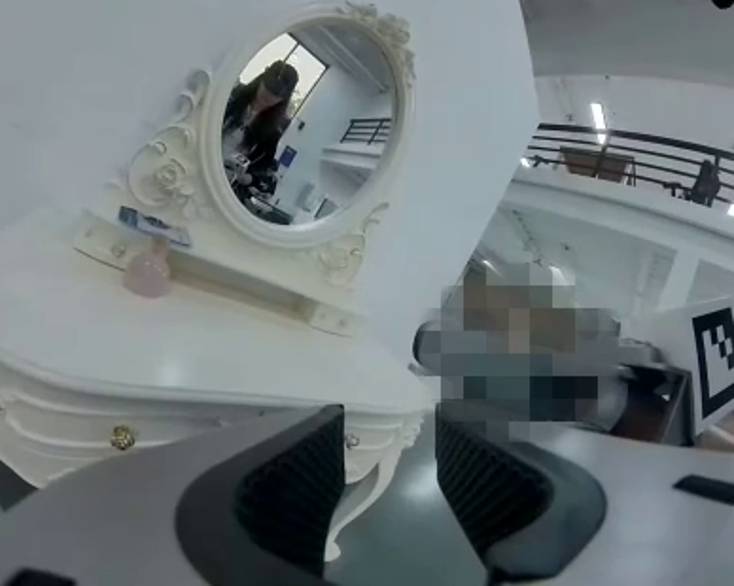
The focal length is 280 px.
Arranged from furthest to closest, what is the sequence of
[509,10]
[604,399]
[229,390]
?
1. [509,10]
2. [229,390]
3. [604,399]

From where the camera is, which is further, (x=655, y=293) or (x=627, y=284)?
(x=627, y=284)

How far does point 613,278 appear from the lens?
10.275ft

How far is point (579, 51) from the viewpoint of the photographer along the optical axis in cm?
253.4

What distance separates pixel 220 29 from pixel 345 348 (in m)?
0.810

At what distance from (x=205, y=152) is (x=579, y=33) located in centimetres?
498.0

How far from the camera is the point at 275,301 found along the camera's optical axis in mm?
715

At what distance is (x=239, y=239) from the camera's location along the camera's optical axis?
66.4cm

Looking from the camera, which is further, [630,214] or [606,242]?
[606,242]

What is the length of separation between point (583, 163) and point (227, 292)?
3.856 meters

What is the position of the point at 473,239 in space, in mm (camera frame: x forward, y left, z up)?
(1204, -479, 239)

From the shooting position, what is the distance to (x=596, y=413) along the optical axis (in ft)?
0.341

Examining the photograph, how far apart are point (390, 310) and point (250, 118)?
77.2cm

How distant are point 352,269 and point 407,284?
0.272 meters

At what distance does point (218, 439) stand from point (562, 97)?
250.46 inches

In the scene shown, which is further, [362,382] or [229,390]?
[362,382]

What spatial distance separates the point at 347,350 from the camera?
0.739m

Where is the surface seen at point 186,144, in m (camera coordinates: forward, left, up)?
(0.508, 0.389, 0.302)

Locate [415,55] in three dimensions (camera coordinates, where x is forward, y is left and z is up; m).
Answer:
(0.652, -0.126, 0.684)

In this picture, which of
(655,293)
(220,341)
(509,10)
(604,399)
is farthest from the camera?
(655,293)

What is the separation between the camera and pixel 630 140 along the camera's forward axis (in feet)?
7.371

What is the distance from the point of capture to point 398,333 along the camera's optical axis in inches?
45.31

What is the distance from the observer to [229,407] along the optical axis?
38.6 centimetres
